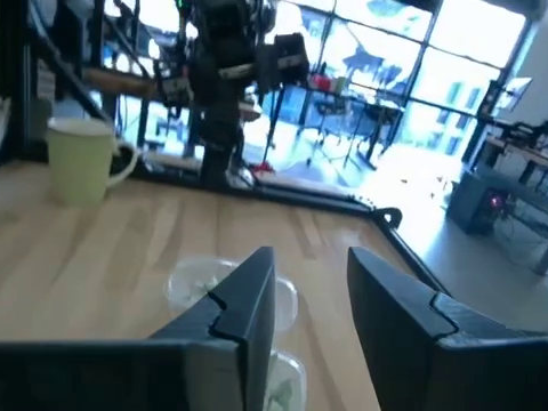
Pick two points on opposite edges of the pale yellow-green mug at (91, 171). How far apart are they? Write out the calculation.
Actual span: about 13.3 cm
Endpoints: (91, 119), (91, 203)
Apparent span = 203 - 119 = 84 px
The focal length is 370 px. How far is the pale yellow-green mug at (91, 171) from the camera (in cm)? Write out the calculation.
Depth = focal length * actual span / apparent span = 370 * 13.3 / 84 = 58.6 cm
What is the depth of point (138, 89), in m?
1.562
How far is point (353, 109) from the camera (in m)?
4.524
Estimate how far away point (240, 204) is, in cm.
73.6
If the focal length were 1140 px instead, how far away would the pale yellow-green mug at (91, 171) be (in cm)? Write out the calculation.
Depth = focal length * actual span / apparent span = 1140 * 13.3 / 84 = 180.5 cm
